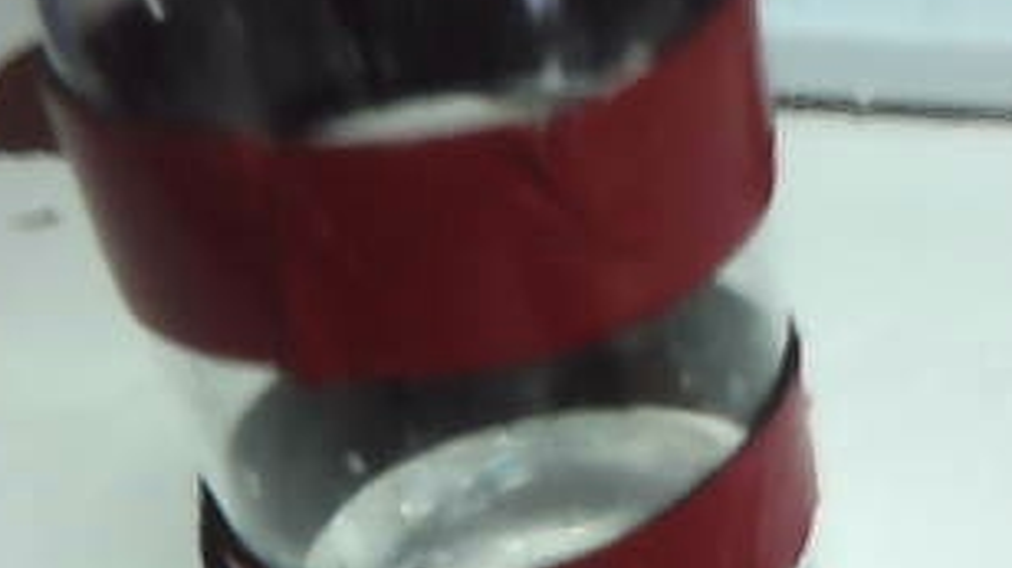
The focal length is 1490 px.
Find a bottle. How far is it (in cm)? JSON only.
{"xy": [409, 103], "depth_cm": 11.3}
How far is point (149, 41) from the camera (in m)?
0.115
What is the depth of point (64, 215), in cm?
33.8
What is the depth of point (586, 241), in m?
0.122
